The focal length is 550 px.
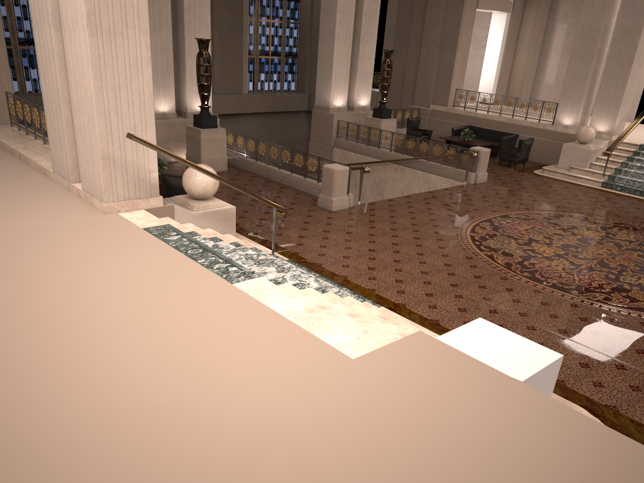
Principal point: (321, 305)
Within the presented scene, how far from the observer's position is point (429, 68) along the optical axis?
19.1m

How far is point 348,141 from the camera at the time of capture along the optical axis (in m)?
16.4

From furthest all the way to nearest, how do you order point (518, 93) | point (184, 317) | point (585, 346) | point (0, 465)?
point (518, 93) > point (585, 346) > point (184, 317) > point (0, 465)

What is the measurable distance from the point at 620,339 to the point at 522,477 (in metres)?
4.46

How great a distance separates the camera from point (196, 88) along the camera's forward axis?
44.5 feet

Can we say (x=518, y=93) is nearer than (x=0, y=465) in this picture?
No

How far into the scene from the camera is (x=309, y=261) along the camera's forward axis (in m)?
8.25

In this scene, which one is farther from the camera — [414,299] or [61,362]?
[414,299]

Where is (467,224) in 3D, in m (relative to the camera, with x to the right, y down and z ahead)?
(2.77, -1.53, 10.55)

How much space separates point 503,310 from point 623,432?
2.45 meters

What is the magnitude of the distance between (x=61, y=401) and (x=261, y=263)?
3186 mm

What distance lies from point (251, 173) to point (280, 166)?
93 centimetres

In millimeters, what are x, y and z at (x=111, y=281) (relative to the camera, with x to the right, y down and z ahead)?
(-1865, -209, 4899)

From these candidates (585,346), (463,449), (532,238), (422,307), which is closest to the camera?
(463,449)

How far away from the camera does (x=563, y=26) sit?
823 inches

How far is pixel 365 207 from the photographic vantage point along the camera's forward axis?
11.1 metres

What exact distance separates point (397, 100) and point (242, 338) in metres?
18.6

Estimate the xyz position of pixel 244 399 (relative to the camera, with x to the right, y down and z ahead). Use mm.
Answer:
(-488, 590, 3483)

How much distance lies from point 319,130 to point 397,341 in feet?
45.8

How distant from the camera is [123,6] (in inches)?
230

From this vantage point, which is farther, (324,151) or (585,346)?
(324,151)

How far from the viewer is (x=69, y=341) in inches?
155

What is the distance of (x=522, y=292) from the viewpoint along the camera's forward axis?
7776mm
